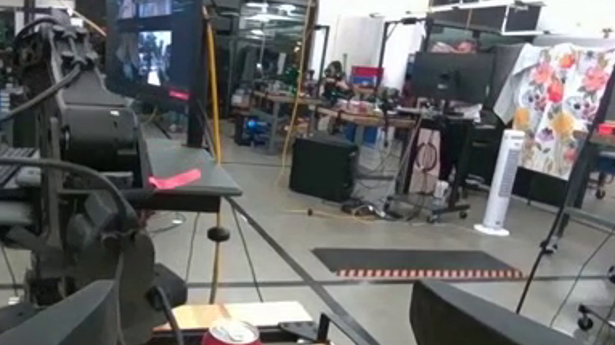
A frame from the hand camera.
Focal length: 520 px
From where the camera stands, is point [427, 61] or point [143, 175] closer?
Point [143, 175].

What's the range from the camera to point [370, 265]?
11.2 ft.

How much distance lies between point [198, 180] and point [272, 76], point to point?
15.1 ft.

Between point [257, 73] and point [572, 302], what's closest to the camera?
Point [572, 302].

